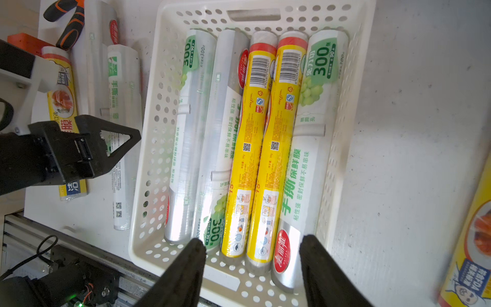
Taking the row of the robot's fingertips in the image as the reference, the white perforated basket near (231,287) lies below it.
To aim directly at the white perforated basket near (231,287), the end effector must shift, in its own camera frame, down.
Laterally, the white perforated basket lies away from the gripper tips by 26 mm left.
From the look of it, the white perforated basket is 218 mm from the camera.
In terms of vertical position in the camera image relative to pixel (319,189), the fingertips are further down.
